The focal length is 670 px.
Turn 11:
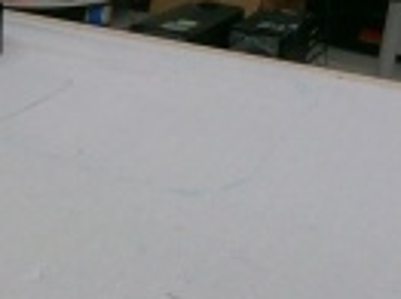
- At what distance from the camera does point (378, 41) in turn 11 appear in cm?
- Roughly 276.7 centimeters from the viewpoint.
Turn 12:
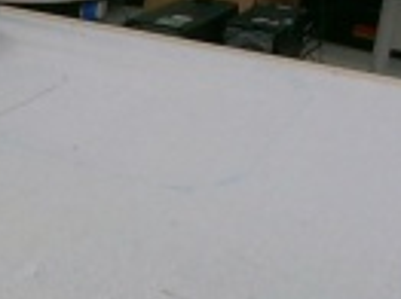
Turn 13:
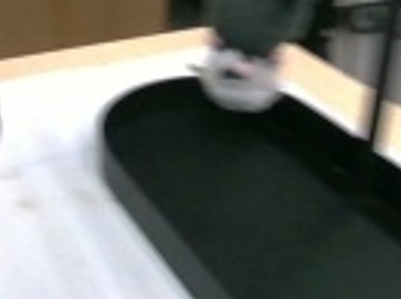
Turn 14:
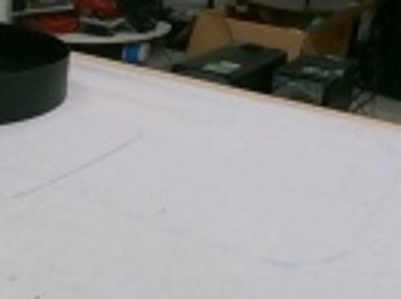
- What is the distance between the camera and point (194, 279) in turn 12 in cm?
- Looks like 22.5 centimeters.
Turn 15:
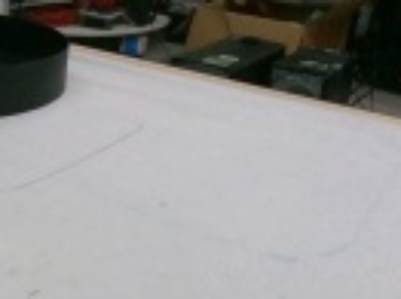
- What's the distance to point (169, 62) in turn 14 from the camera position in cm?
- 305.2 centimeters.
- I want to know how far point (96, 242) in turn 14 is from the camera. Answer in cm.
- It's 26.2 centimeters away.
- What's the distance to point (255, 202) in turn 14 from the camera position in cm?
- About 31.4 centimeters.
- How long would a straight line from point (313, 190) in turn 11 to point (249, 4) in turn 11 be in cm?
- That's roughly 228.5 centimeters.
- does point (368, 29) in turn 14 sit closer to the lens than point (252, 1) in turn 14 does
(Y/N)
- Y
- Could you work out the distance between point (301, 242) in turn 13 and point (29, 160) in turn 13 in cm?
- Estimated: 18.8 centimeters.
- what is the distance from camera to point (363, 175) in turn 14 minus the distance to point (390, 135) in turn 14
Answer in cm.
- Something like -6.4 centimeters.
